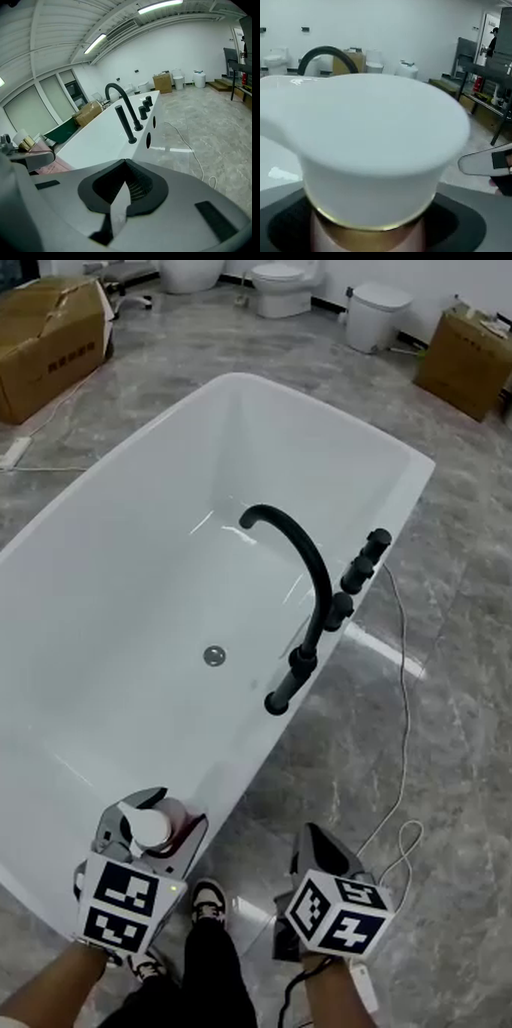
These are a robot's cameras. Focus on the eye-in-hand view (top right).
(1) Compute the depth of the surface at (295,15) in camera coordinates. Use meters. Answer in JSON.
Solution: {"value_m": 2.532}
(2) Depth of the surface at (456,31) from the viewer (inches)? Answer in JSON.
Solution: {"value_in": 133.6}
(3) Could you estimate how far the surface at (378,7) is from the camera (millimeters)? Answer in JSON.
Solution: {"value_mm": 2829}
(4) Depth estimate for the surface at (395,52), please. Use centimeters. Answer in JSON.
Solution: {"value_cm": 343.2}
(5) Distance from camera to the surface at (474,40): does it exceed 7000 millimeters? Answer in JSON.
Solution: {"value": false}
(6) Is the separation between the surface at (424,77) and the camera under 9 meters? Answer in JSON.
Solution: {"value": true}
